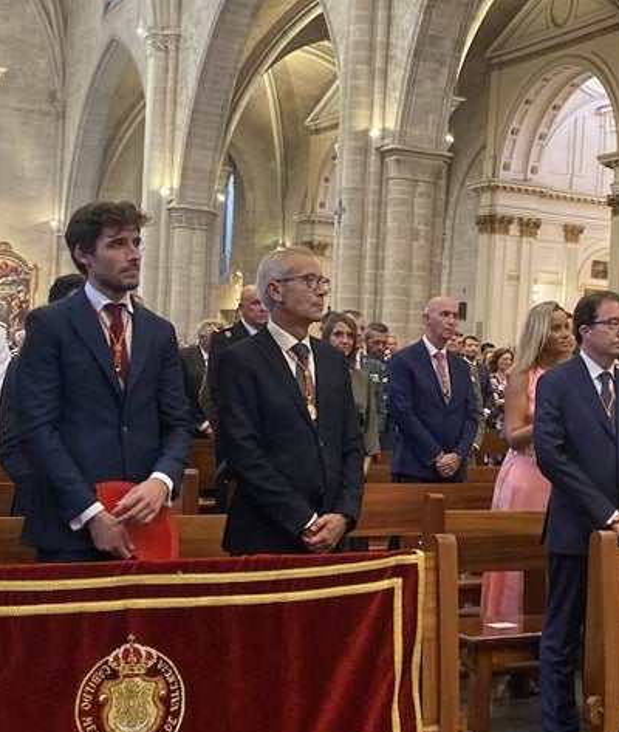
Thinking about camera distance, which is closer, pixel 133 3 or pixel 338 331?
pixel 338 331

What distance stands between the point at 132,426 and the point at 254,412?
15.9 inches

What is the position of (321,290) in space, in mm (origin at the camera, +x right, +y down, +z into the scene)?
(39, -249, 3864)

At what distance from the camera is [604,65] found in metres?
20.9

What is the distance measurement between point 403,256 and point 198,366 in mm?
6593

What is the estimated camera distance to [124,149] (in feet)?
98.1

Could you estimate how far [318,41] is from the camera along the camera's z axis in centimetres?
2393

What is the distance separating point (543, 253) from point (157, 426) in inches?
842

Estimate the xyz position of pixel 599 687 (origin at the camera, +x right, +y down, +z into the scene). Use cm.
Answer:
(96, 106, 382)

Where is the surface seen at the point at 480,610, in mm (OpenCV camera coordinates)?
(838, 1199, 5701)

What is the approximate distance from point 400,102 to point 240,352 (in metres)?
10.8

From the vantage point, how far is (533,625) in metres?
4.96

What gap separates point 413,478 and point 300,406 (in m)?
2.46

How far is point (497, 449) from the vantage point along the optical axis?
914 centimetres

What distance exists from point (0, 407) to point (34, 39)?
24.3 m

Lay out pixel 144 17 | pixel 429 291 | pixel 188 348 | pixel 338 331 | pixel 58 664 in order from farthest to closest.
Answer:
pixel 144 17
pixel 429 291
pixel 188 348
pixel 338 331
pixel 58 664

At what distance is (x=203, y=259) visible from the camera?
21.8 m

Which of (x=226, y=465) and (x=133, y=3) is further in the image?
(x=133, y=3)

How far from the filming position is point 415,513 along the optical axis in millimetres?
5302

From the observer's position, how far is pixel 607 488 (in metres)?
4.24

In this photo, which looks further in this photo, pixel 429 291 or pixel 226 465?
pixel 429 291

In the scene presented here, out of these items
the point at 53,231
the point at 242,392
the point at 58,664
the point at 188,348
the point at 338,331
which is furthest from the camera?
the point at 53,231

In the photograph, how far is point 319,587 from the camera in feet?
11.0
